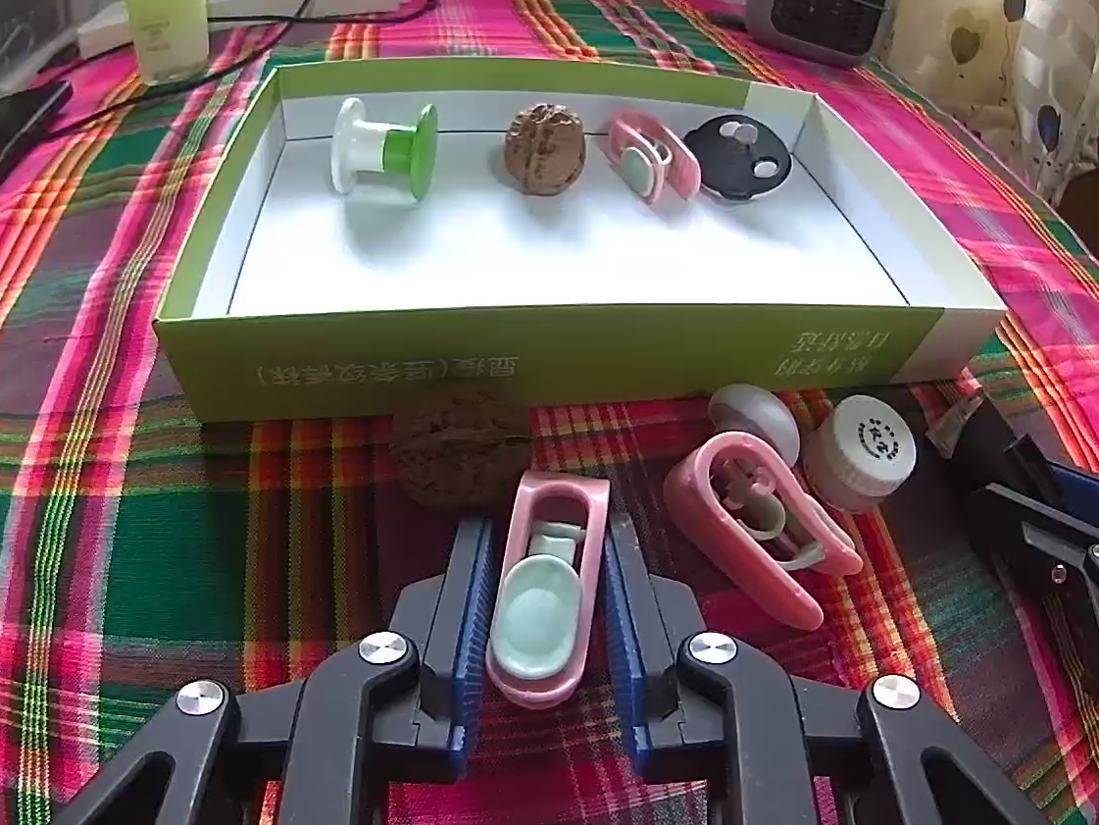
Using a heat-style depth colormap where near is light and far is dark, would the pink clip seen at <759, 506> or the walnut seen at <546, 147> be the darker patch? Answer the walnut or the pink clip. The walnut
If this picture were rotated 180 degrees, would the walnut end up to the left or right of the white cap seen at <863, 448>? Right
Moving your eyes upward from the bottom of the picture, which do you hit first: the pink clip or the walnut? The pink clip
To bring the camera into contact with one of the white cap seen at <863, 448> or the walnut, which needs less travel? The white cap
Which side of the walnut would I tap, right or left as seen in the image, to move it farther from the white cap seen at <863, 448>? Right
